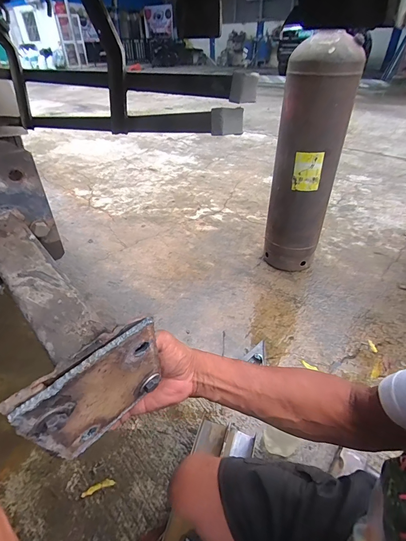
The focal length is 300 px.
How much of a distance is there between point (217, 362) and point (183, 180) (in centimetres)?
206.1

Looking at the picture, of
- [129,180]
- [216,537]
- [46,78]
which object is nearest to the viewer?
[216,537]

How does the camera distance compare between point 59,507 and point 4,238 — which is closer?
point 4,238

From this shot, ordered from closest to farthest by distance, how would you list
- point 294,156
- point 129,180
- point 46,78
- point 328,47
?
1. point 328,47
2. point 294,156
3. point 46,78
4. point 129,180

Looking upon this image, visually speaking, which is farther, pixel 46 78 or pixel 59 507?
pixel 46 78

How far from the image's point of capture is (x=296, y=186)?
3.712 ft

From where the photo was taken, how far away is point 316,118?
97.8 cm

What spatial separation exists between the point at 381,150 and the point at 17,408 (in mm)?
2863

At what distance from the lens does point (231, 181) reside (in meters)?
2.234

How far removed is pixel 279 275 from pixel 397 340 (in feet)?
1.660

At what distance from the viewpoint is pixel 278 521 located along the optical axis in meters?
0.469

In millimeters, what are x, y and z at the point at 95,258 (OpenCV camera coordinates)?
(-546, -62, 1514)

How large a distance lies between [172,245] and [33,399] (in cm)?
138.6

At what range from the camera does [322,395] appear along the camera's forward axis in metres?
0.384

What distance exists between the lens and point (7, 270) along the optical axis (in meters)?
0.291

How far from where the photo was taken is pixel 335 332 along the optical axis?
1080 millimetres

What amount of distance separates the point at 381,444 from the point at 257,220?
1.475 m

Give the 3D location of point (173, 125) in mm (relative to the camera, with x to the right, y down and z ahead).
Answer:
(-82, -397, 812)

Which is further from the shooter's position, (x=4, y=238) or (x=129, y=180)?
(x=129, y=180)

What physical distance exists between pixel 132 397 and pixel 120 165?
2521 millimetres

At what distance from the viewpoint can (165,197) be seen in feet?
6.756

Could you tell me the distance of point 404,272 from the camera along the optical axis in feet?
4.244

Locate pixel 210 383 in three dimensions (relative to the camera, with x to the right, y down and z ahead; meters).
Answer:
(0.010, 0.149, 0.391)
